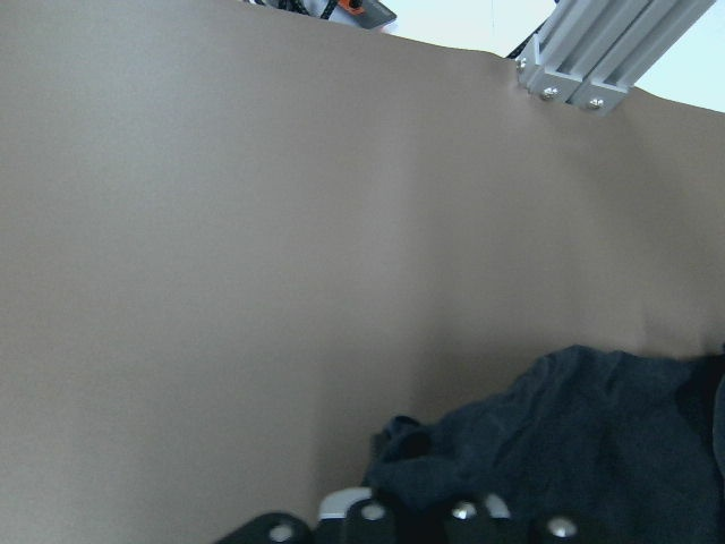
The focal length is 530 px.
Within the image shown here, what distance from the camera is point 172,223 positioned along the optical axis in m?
0.256

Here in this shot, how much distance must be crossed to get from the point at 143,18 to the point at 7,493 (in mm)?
254

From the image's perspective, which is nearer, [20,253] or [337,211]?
[20,253]

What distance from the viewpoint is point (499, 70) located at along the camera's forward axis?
0.347 meters

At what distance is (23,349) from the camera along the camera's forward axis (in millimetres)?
216

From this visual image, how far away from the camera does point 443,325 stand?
268mm

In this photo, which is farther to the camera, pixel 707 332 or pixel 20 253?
pixel 707 332

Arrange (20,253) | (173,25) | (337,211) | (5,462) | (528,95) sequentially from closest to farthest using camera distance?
(5,462), (20,253), (337,211), (173,25), (528,95)

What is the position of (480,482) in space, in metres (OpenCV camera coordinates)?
(0.037, 0.066, 0.167)

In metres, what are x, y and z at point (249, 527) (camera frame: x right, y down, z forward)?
(-0.023, 0.050, 0.105)

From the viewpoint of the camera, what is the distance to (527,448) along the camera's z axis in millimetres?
217

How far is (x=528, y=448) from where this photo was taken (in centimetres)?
21.8

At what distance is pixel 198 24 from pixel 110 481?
9.89 inches

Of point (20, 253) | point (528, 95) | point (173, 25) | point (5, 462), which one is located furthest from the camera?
point (528, 95)

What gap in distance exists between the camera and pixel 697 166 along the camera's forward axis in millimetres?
357

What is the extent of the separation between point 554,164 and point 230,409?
0.240 metres

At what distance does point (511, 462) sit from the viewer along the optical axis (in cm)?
20.9

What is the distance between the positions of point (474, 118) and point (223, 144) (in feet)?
0.503

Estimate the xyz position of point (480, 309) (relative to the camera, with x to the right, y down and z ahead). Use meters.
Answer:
(0.062, 0.018, 0.277)

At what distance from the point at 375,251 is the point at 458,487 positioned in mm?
169

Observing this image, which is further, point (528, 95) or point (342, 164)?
point (528, 95)

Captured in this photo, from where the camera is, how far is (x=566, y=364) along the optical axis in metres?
0.230

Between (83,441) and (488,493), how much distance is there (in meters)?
0.165
